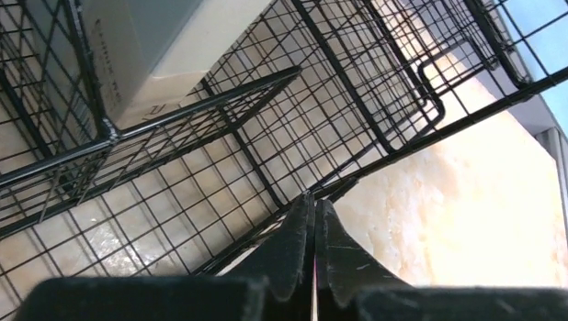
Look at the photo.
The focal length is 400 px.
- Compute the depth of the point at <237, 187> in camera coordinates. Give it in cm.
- It's roughly 22.5 cm from the lens.
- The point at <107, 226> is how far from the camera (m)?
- Estimated at 0.182 m.
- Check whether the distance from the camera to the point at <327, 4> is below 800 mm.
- Yes
